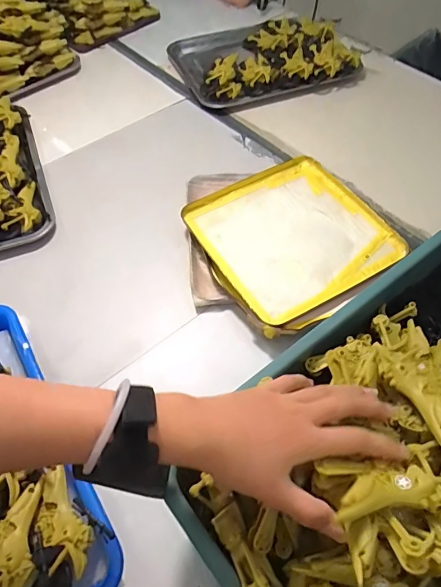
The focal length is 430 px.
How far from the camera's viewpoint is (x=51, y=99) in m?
0.855

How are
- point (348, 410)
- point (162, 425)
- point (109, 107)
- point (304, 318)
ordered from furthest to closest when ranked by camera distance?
point (109, 107) > point (304, 318) > point (348, 410) > point (162, 425)

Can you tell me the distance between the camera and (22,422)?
10.26 inches

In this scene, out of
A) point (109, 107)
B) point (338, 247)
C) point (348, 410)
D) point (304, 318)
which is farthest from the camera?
point (109, 107)

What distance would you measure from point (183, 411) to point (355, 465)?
0.131m

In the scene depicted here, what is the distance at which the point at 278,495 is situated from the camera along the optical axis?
0.959 ft

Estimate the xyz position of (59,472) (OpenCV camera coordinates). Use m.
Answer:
(-0.149, 0.166, 0.401)

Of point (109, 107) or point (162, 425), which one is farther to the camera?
point (109, 107)

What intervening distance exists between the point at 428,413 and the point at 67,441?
0.270 meters

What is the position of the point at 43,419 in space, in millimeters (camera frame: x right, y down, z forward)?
(-108, 77, 265)

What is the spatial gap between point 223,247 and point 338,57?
502 millimetres

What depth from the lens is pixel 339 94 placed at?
0.832m

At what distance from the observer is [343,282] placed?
559mm

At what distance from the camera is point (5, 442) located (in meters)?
0.257

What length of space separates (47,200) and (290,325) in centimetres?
41.1

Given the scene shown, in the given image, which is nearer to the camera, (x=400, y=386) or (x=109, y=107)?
(x=400, y=386)

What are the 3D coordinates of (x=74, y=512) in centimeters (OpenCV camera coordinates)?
(-12.7, 19.1, 37.6)

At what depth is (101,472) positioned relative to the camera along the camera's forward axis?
0.296 meters

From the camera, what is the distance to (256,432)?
29.3 cm

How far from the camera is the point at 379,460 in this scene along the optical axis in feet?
1.036

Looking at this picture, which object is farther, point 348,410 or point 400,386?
point 400,386

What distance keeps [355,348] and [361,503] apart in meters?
0.181

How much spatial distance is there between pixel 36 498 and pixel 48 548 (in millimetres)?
42
